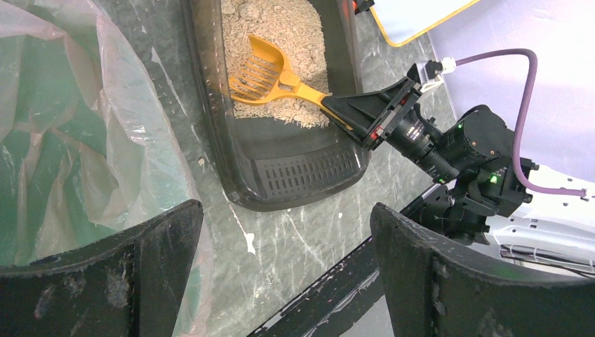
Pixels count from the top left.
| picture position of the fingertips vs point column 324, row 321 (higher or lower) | higher |
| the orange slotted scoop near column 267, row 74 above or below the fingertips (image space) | above |
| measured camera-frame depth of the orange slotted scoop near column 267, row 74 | 0.466 metres |
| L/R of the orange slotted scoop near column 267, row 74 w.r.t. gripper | left |
